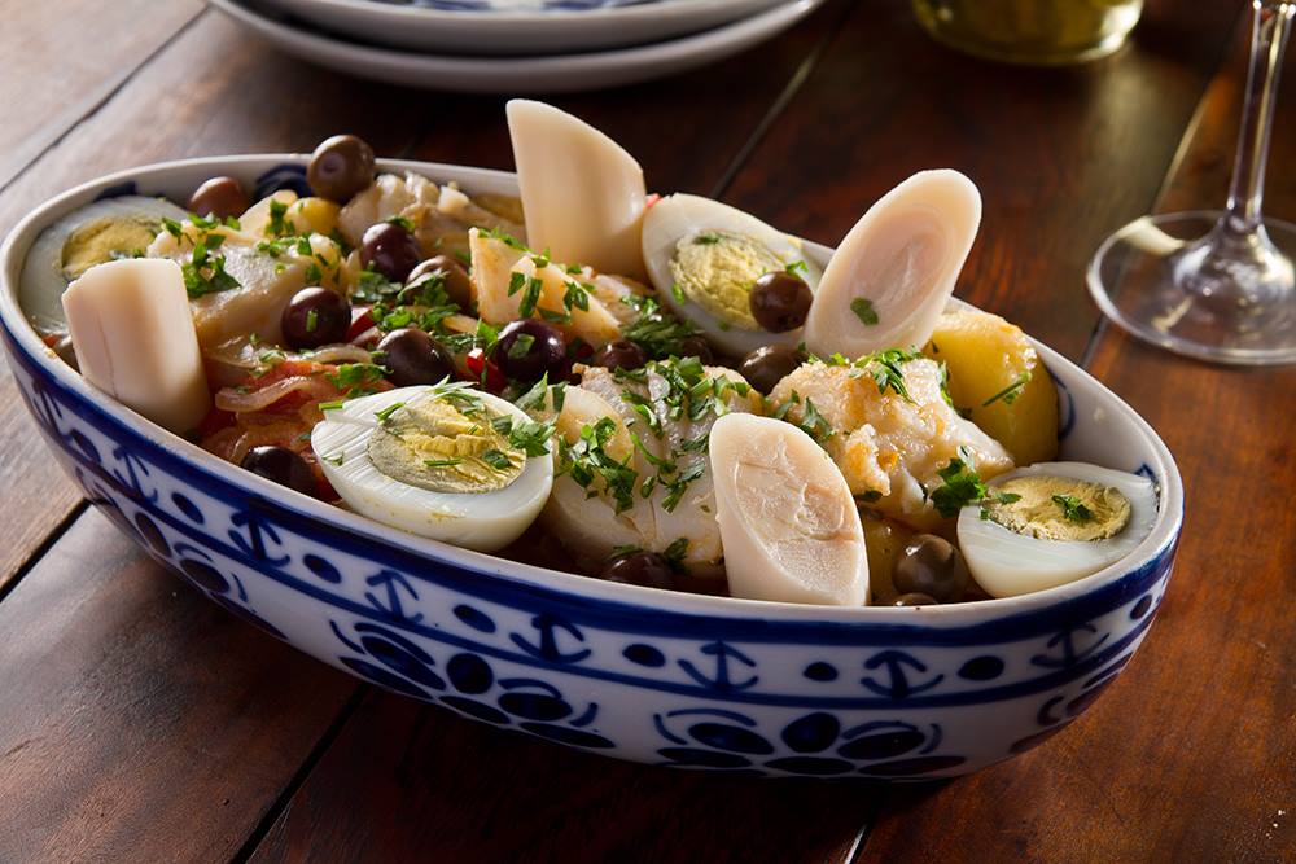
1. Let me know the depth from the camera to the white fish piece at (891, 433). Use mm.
586
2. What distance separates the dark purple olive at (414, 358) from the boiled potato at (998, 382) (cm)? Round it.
15
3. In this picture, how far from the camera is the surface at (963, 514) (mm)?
579
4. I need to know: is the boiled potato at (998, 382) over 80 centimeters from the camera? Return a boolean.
False
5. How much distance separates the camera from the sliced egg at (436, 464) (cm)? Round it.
56
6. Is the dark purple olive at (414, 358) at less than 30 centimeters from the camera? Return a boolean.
False
